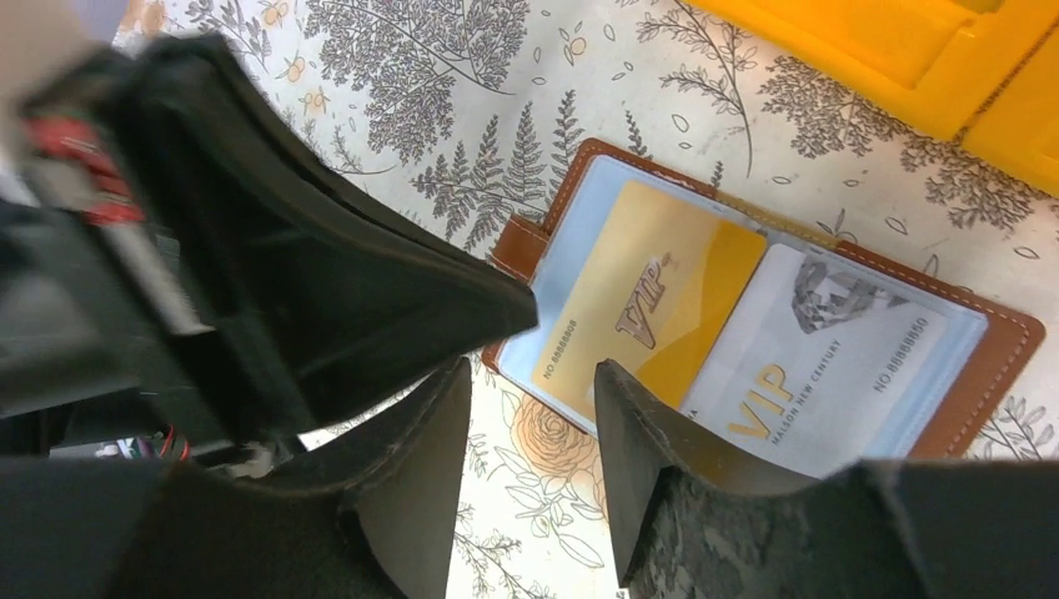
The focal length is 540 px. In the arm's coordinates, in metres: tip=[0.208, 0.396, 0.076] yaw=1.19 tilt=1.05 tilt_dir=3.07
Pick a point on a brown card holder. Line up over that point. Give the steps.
Brown card holder: at (1009, 343)
Where the gripper would land: (618, 368)
Error right in the picture: about 0.118 m
Error up in the picture: about 0.007 m
Picture right, in the arm's axes = (cos(yaw), sin(yaw)) = (cos(1.19), sin(1.19)) = (0.372, 0.928)
Picture up, in the arm's axes = (-sin(yaw), cos(yaw)) = (-0.928, 0.372)
Move = error right * picture right + error up * picture up = 0.118 * (0.372, 0.928) + 0.007 * (-0.928, 0.372) = (0.037, 0.112) m
Goal = tip + move = (0.208, 0.396) + (0.037, 0.112) = (0.245, 0.508) m
Length of the move = sqrt(0.037^2 + 0.112^2) = 0.118 m
Lined up before the move (within 0.02 m)? 0.118 >= 0.02, so no
